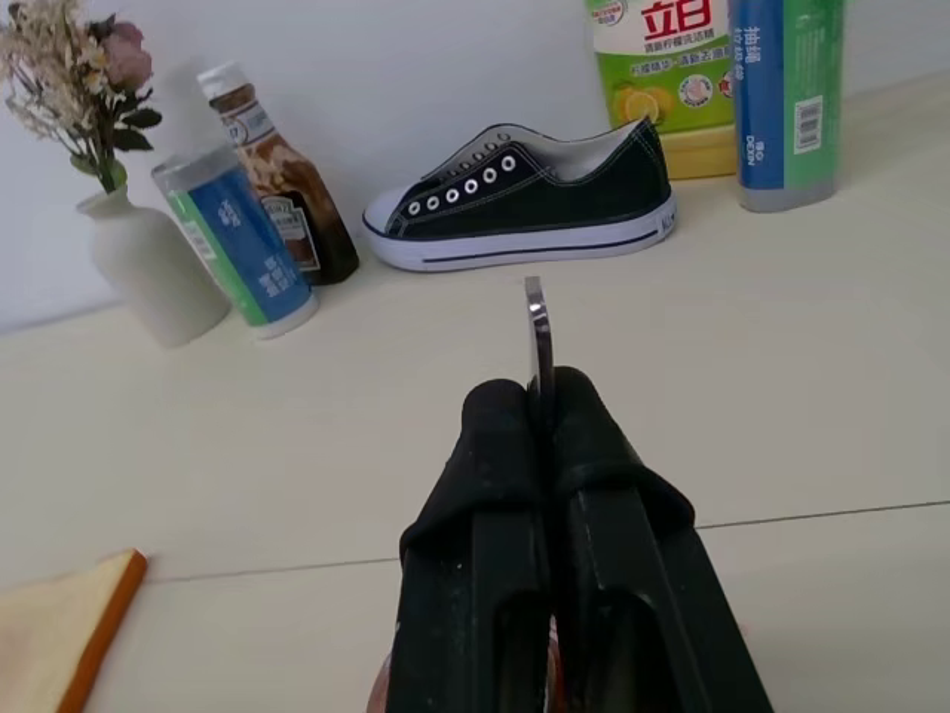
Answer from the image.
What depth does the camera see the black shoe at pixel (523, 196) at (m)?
0.437 m

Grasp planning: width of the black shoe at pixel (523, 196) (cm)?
9.9 cm

